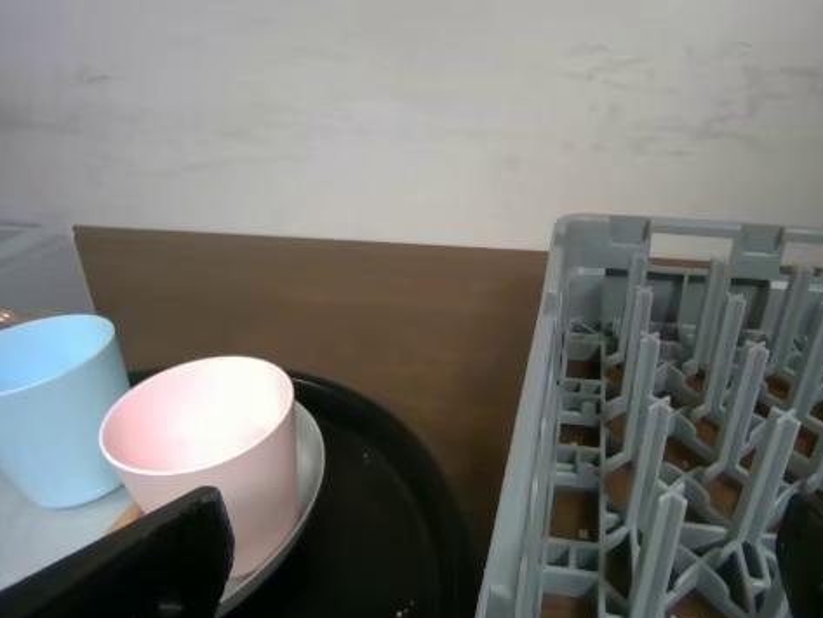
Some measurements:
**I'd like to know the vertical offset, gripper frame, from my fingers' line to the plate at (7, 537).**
Down: 152 mm

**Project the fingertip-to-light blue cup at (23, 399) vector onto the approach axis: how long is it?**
140 mm

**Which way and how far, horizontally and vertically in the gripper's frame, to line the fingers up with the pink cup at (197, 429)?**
Left: 148 mm and down: 95 mm

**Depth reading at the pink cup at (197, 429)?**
275 mm

